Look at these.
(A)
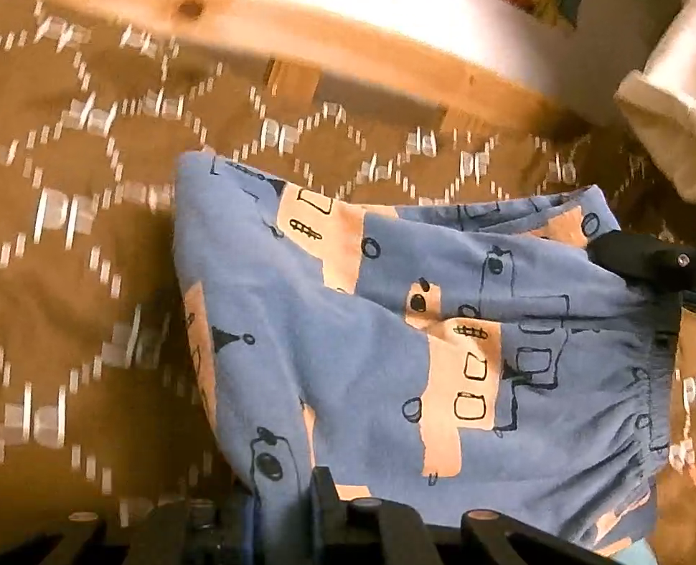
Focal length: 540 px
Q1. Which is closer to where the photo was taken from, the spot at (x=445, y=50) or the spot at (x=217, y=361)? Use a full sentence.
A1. Between the spot at (x=217, y=361) and the spot at (x=445, y=50), the nearer to the camera turns out to be the spot at (x=217, y=361).

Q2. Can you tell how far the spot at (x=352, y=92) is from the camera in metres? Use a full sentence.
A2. The camera sees the spot at (x=352, y=92) at a depth of 0.495 metres.

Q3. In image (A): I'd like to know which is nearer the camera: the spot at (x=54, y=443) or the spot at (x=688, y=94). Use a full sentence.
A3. Looking at the spot at (x=54, y=443) and the spot at (x=688, y=94), the camera sits closer to the spot at (x=54, y=443).

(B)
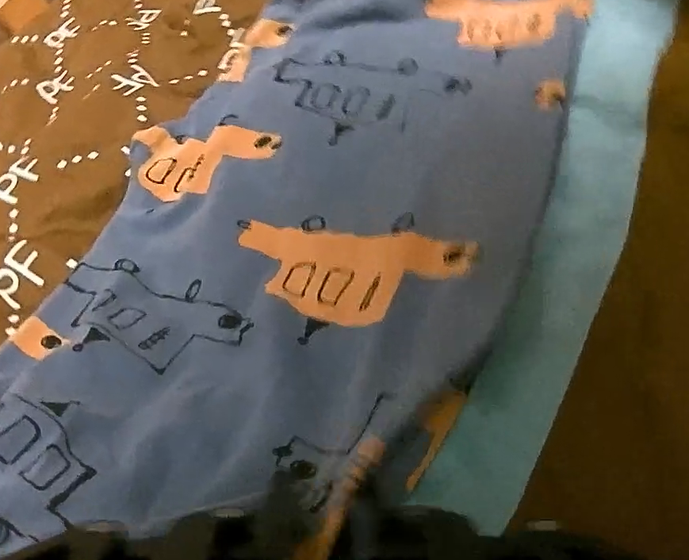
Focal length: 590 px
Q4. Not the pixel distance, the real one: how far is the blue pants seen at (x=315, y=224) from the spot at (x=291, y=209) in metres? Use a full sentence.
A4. The estimated distance from the spot at (x=291, y=209) to the blue pants seen at (x=315, y=224) is 0.015 metres.

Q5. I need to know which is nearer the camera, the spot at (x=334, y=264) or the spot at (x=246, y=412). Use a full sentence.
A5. Measured from the camera, the closer of the spot at (x=334, y=264) and the spot at (x=246, y=412) is the spot at (x=246, y=412).

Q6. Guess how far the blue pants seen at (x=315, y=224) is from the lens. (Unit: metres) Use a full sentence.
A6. By my estimate, the blue pants seen at (x=315, y=224) are 0.247 metres from the camera.

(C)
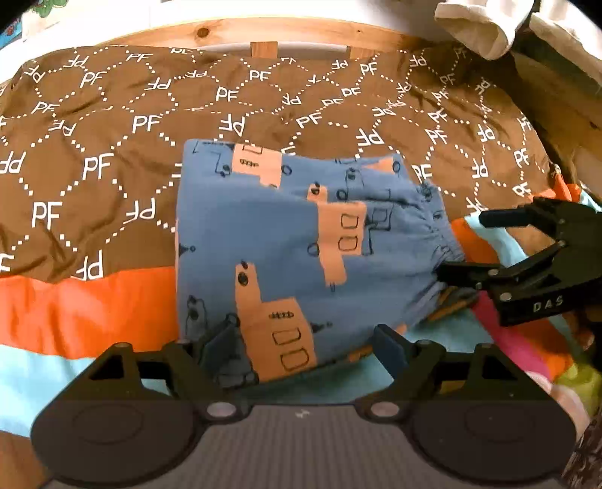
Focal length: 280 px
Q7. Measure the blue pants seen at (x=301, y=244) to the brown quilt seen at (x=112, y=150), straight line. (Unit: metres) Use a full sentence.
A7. The estimated distance from the brown quilt seen at (x=112, y=150) to the blue pants seen at (x=301, y=244) is 0.212 metres.

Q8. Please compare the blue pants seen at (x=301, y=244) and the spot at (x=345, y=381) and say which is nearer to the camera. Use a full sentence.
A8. Of the blue pants seen at (x=301, y=244) and the spot at (x=345, y=381), nearest the camera position is the spot at (x=345, y=381).

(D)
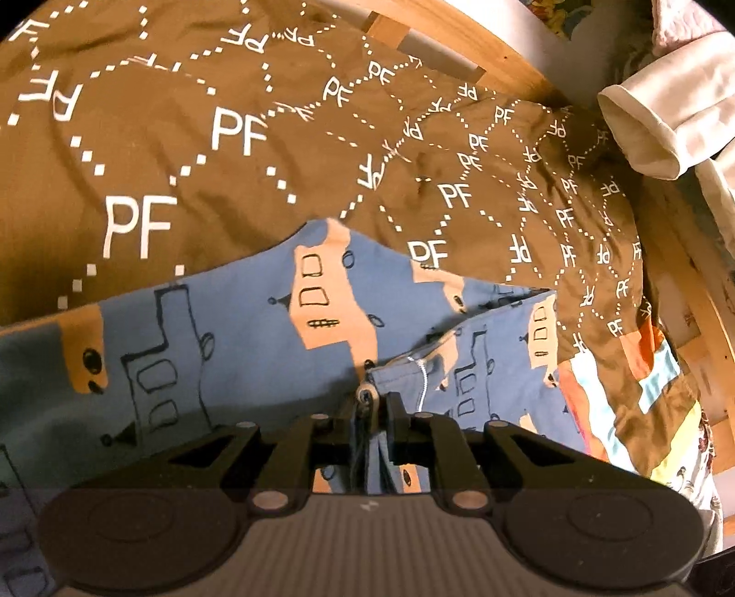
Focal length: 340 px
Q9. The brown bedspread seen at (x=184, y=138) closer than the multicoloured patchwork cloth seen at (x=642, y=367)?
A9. yes

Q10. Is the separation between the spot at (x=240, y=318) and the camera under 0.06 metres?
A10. no

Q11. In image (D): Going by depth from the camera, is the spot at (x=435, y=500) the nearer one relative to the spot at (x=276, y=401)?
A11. yes

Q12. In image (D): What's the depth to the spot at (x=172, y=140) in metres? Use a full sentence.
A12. The range from the camera to the spot at (x=172, y=140) is 0.117 metres.

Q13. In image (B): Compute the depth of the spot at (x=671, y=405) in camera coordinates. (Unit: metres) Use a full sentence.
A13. Looking through the camera, the spot at (x=671, y=405) is about 0.141 metres away.

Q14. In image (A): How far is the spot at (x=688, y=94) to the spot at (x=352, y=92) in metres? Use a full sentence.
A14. In the real scene, the spot at (x=688, y=94) and the spot at (x=352, y=92) are separated by 0.321 metres, point to point.

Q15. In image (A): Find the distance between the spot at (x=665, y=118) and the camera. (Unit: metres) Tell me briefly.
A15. The spot at (x=665, y=118) sits 0.431 metres from the camera.

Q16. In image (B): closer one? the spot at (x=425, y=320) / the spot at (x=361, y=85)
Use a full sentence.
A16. Between the spot at (x=425, y=320) and the spot at (x=361, y=85), the one closer to the camera is the spot at (x=425, y=320).

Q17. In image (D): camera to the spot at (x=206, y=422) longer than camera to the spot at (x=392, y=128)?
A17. no

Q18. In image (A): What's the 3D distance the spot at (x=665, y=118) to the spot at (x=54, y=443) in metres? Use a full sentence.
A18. The Euclidean distance from the spot at (x=665, y=118) to the spot at (x=54, y=443) measures 0.547 metres.

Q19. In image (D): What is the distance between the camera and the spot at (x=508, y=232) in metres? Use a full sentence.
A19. The estimated depth of the spot at (x=508, y=232) from the camera is 0.279 metres.

